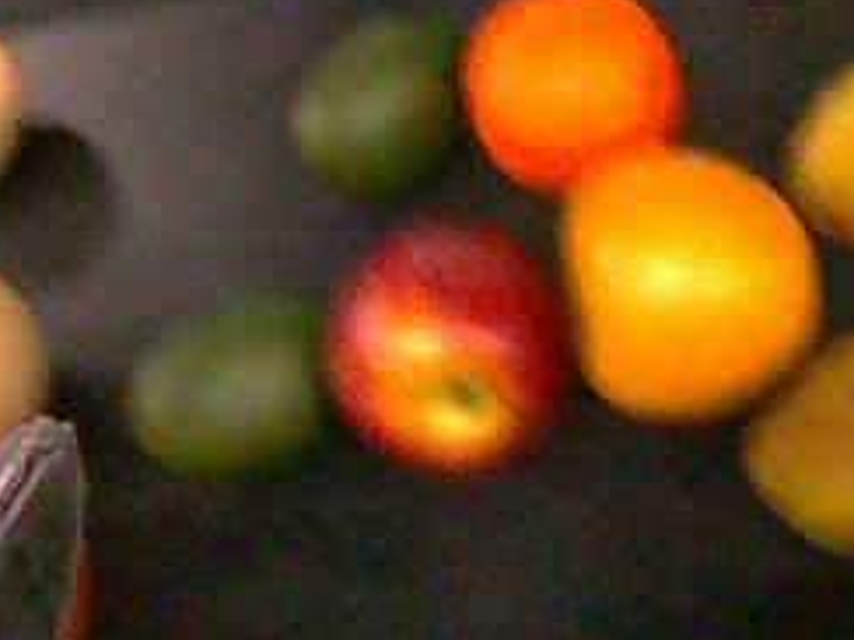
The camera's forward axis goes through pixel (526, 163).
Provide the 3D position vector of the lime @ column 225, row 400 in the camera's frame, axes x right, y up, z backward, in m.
(-0.099, -0.078, -0.460)
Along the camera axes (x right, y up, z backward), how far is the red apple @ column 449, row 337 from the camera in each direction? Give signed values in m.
(-0.023, -0.053, -0.427)
